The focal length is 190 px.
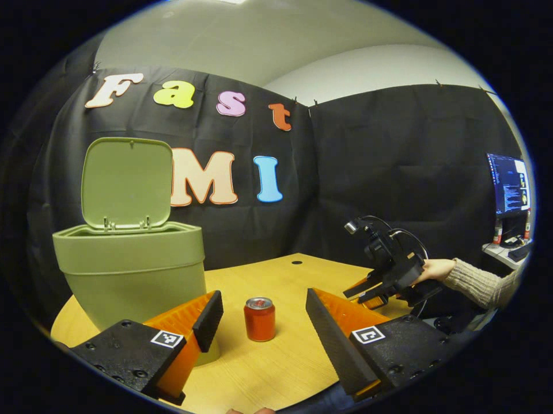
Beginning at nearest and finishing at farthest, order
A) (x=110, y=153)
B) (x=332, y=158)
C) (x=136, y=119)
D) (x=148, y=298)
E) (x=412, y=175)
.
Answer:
(x=148, y=298)
(x=110, y=153)
(x=136, y=119)
(x=412, y=175)
(x=332, y=158)

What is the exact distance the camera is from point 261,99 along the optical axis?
1.028 m

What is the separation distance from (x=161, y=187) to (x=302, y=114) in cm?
132.2

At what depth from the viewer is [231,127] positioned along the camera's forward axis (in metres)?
0.882

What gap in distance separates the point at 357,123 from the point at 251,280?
121.5 centimetres

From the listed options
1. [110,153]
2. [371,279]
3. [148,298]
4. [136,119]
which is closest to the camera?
[148,298]

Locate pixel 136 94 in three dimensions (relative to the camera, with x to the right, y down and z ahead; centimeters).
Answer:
(-68.1, -65.7, 52.7)

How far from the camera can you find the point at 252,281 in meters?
0.622

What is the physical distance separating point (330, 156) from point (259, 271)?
3.092ft

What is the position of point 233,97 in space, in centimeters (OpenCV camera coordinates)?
(-24.5, -76.4, 90.5)

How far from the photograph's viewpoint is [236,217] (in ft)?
2.859

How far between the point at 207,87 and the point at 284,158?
2.317 ft

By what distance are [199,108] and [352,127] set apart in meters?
0.960

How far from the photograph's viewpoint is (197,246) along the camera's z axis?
182 mm

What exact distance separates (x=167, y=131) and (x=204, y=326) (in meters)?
0.883

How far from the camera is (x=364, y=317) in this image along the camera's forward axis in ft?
0.274

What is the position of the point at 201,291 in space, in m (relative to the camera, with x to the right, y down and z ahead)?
(-0.087, 0.114, 0.180)

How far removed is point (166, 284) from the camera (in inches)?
5.75

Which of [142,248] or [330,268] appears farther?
[330,268]

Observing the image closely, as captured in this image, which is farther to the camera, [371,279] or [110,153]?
[371,279]

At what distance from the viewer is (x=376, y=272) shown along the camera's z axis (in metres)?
0.308

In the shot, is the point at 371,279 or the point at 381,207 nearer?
the point at 371,279

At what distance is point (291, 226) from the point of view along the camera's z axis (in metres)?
1.084
